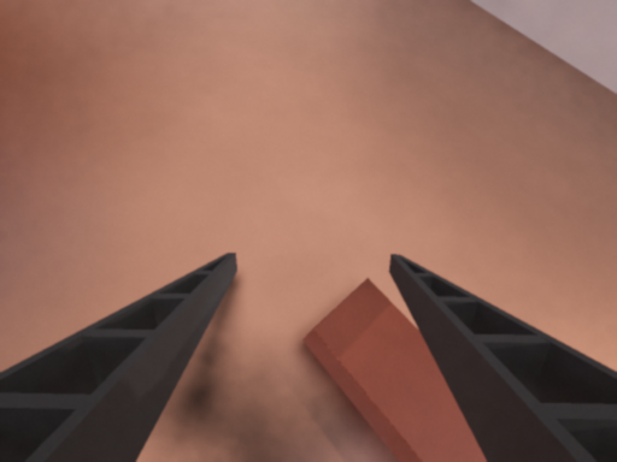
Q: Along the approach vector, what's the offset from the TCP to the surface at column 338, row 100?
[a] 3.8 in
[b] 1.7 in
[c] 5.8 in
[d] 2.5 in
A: c
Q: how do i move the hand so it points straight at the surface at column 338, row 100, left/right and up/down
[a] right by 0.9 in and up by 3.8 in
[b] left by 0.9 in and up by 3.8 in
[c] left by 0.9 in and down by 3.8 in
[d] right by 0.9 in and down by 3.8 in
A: a
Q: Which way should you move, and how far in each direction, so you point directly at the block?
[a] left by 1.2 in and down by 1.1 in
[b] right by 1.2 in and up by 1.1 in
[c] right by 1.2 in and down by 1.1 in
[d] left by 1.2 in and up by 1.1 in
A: c
